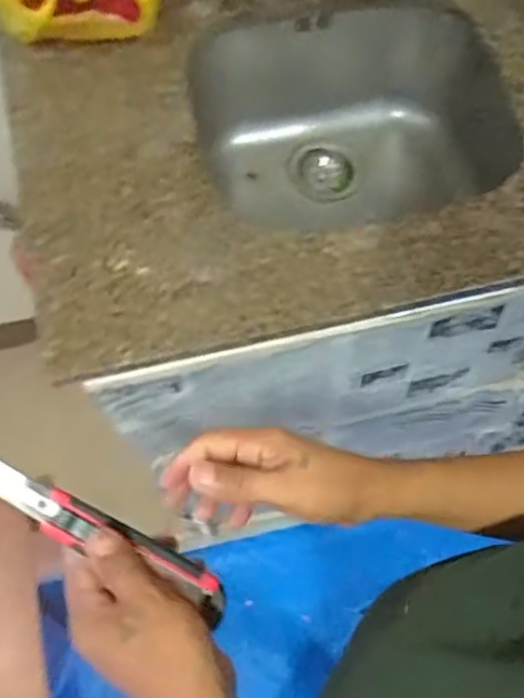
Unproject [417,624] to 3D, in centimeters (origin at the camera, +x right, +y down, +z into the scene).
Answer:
(8.8, 15.7, 34.6)

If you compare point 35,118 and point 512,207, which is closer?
point 512,207

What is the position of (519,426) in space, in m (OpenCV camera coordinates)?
(0.513, 0.157, 1.245)

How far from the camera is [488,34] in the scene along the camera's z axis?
88.4cm

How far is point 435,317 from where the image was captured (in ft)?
2.460

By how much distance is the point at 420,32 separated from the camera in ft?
3.154

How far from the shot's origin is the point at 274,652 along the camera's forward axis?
52.83 inches

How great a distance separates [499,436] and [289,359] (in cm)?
66.5

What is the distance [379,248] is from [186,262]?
0.206 m

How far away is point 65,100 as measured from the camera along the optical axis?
0.832 m

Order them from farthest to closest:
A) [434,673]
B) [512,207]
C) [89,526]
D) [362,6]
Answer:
[362,6] → [512,207] → [89,526] → [434,673]

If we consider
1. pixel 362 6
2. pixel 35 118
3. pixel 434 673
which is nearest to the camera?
pixel 434 673

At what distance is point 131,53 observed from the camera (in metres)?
0.854

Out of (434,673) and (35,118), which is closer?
(434,673)

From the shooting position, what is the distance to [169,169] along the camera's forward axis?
2.572 ft

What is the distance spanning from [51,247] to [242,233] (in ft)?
0.659

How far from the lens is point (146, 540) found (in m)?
0.425

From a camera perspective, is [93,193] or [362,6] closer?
[93,193]

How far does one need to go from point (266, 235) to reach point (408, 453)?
63.1cm

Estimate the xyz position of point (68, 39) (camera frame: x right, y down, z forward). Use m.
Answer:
(-0.218, -0.350, 0.853)

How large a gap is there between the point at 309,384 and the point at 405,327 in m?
0.158

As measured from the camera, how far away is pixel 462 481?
429 mm

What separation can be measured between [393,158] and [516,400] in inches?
17.35
